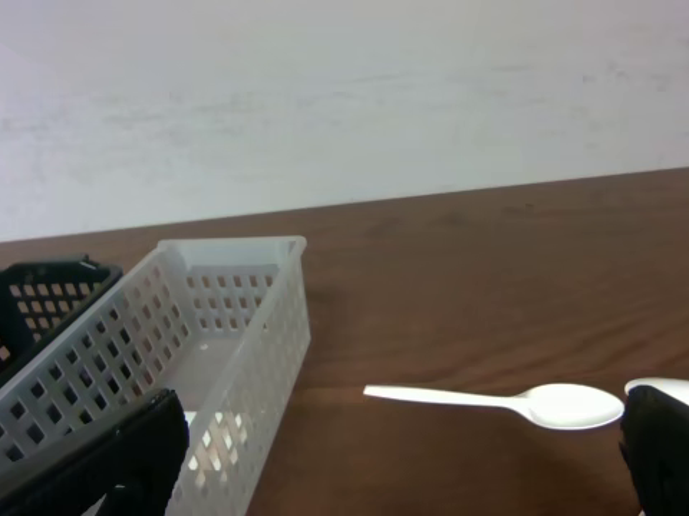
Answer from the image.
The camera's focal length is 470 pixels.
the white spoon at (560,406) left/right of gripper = Right.
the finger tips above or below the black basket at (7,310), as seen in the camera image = Below.
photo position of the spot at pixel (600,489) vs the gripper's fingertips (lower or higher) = Lower.
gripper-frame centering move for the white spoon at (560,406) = 10.7 cm to the right / 14.4 cm down.
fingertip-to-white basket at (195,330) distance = 34.1 cm.
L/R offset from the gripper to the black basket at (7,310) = 29.9 cm to the left.
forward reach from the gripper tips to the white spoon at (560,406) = 16.4 cm.
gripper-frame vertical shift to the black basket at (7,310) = 11.5 cm down.
